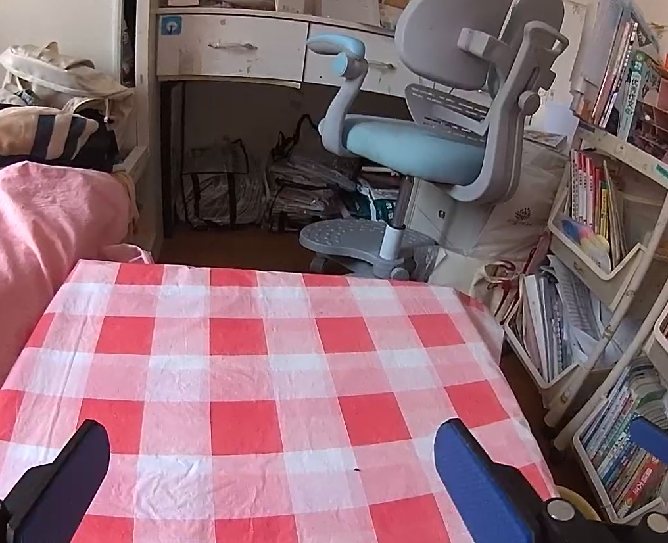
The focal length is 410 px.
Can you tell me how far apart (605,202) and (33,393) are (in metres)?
1.02

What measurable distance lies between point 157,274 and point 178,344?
0.12m

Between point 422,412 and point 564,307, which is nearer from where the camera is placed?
point 422,412

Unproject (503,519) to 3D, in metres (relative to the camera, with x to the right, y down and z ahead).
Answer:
(0.039, 0.052, 0.071)

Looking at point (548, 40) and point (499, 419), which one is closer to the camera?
point (499, 419)

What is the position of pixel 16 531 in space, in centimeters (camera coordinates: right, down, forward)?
(-5.9, 4.9, 4.7)

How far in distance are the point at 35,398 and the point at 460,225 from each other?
40.97 inches

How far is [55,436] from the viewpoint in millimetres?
238

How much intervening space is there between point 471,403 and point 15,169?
668 millimetres

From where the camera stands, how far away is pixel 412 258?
41.04 inches

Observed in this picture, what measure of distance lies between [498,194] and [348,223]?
59.9cm

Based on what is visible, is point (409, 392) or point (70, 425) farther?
point (409, 392)

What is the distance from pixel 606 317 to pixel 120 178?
1140mm

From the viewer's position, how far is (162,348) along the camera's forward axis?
0.34 m

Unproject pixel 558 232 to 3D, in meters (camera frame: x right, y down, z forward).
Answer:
(0.528, -0.101, 0.842)

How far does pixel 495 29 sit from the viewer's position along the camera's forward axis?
0.61m

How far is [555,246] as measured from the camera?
2.937 feet

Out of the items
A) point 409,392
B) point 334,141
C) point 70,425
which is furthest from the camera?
point 334,141

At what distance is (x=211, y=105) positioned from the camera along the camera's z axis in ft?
4.80

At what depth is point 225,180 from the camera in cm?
134.1

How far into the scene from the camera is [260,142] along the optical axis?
5.166ft

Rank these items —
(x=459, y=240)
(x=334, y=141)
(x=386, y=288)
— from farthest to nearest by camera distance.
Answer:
1. (x=459, y=240)
2. (x=334, y=141)
3. (x=386, y=288)

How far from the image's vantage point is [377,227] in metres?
1.24
